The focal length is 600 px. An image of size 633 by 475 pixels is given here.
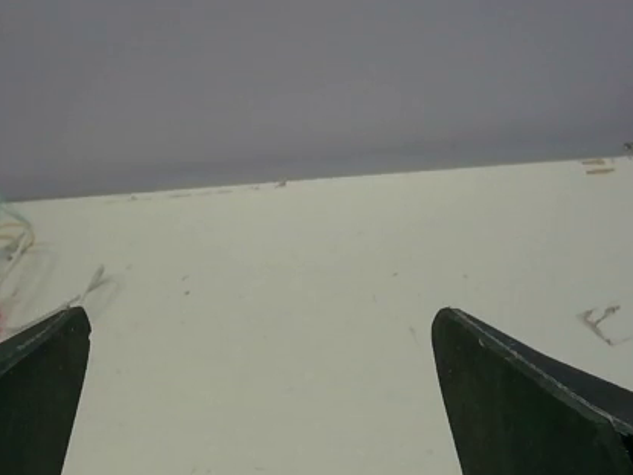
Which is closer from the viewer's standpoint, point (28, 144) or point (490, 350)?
point (490, 350)

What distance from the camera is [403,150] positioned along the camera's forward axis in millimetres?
833

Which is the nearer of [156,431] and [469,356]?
[469,356]

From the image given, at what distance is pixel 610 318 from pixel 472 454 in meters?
0.531

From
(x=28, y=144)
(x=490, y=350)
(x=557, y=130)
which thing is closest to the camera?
(x=490, y=350)

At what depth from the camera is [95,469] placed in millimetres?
559

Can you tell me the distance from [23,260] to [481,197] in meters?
0.627

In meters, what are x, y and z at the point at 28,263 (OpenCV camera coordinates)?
(-0.409, 0.037, 0.817)

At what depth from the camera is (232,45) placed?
0.755 metres

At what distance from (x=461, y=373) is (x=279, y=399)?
18.78 inches

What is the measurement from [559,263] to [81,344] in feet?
1.971

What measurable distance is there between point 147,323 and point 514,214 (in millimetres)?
449

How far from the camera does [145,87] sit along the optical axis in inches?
31.92

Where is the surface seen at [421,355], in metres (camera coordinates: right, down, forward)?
(0.102, 0.116, 0.597)

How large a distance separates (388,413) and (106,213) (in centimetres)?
53.0

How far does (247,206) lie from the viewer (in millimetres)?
821

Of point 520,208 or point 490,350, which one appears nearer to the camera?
point 490,350

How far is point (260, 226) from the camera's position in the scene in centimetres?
78.5

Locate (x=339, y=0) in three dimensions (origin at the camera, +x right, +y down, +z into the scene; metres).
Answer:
(0.025, -0.273, 0.702)

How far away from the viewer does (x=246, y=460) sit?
54.3 centimetres

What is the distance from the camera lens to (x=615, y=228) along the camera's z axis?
67.8cm

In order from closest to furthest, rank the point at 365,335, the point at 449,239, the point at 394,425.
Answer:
the point at 394,425
the point at 365,335
the point at 449,239

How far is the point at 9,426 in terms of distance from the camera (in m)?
0.099
